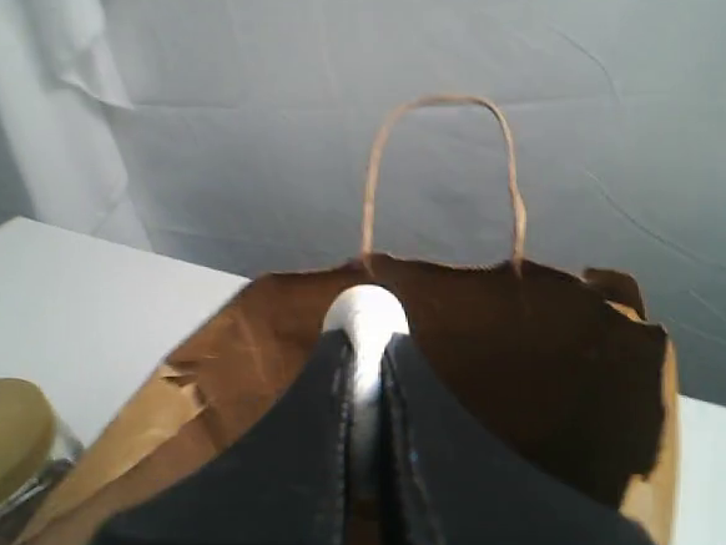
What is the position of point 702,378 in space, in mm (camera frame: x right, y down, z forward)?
(425, 132, 791)

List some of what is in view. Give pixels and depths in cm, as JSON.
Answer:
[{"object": "brown paper bag", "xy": [545, 362], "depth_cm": 30.1}]

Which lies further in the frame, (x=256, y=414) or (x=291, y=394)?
(x=256, y=414)

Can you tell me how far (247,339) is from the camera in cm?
31.2

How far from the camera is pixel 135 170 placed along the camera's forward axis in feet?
3.368

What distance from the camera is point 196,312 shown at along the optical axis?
67.8cm

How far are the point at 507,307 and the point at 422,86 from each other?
468 mm

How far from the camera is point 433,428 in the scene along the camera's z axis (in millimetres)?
81

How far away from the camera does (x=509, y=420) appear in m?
0.342

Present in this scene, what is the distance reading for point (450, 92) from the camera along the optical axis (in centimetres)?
68.9

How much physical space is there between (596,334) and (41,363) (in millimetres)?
571

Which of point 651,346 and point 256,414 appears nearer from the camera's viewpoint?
point 651,346

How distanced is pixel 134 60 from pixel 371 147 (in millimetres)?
382

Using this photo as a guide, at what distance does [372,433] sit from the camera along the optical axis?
102 millimetres

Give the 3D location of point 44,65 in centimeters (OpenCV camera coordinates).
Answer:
(-47.2, -30.7, 89.8)

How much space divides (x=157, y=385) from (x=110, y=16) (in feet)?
2.446

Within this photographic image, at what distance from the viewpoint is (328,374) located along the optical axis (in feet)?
0.318
